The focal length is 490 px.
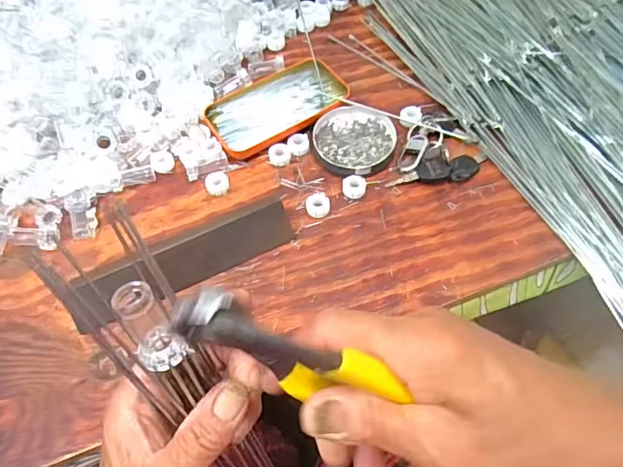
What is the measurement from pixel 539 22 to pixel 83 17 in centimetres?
48.9

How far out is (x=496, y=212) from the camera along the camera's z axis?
0.446m

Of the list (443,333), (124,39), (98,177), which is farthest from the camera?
(124,39)

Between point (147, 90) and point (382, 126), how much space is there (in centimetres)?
24.7

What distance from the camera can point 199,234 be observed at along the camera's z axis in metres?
0.418

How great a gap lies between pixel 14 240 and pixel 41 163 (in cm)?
8.1

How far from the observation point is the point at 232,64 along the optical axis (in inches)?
21.19

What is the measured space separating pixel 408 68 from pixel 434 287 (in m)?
0.260

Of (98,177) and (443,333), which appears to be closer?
(443,333)

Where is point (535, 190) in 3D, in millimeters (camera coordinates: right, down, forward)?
(208, -40, 450)

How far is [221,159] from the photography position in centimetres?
47.6

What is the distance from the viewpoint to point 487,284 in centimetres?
41.2

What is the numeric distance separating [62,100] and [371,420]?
0.445 meters

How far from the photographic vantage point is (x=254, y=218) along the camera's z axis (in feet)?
1.414

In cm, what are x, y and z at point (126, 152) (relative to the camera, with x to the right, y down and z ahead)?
(-18.5, -8.1, 48.6)

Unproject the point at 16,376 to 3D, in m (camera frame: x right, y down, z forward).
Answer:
(-0.234, 0.114, 0.385)

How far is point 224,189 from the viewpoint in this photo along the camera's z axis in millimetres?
465

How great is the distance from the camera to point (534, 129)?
1.552 ft

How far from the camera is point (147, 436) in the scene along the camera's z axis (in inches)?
9.37

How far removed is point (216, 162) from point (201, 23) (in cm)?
18.0

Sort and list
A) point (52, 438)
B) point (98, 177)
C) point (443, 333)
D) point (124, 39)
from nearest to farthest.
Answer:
point (443, 333) < point (52, 438) < point (98, 177) < point (124, 39)

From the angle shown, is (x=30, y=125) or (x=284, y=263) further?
(x=30, y=125)

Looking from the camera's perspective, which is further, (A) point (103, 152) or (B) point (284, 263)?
(A) point (103, 152)
